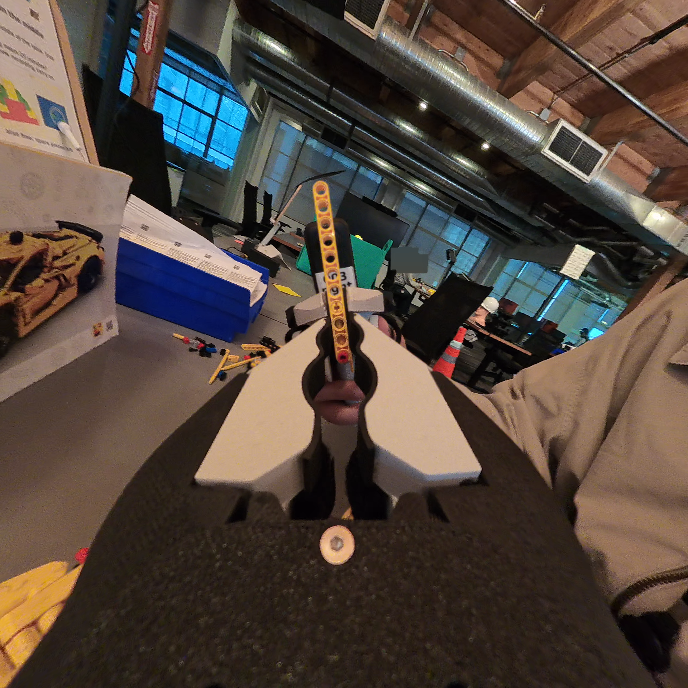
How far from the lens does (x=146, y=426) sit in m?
0.273

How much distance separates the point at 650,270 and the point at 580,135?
3181mm

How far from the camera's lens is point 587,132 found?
3.519m

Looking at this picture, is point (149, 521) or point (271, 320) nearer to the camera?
point (149, 521)

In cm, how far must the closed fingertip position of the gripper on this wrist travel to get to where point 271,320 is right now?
53.3

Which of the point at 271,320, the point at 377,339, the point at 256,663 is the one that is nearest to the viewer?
the point at 256,663

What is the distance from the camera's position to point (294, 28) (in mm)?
3964

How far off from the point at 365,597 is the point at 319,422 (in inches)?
1.52

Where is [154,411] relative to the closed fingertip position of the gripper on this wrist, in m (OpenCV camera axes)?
(-0.193, 0.083, 0.141)

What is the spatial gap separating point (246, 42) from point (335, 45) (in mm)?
1380

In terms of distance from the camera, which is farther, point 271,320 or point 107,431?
point 271,320

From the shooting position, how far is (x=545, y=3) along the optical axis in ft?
8.386

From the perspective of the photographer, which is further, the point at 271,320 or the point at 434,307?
the point at 434,307

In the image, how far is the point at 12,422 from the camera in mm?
226

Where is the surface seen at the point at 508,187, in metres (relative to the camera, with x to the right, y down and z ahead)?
(2.759, -2.627, 4.848)

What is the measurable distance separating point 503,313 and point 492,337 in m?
0.578

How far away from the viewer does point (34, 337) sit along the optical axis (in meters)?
0.252

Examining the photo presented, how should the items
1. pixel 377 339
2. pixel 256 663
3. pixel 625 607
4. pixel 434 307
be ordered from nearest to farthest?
pixel 256 663
pixel 377 339
pixel 625 607
pixel 434 307

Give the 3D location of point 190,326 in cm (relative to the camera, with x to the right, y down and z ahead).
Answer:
(-24.7, -2.9, 46.6)

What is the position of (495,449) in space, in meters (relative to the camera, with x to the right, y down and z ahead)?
(0.037, 0.026, 0.071)

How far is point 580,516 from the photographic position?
12.34 inches

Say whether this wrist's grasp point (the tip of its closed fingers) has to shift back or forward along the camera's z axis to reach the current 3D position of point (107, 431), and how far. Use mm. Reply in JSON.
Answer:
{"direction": "forward", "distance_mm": 100}

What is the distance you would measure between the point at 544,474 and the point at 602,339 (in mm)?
198

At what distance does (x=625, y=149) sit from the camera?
3.579 metres

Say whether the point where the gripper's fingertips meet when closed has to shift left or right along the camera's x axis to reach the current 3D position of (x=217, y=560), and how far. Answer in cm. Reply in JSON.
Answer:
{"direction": "left", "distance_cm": 2.1}

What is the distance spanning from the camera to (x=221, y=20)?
3.905 metres

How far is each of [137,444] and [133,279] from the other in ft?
0.925
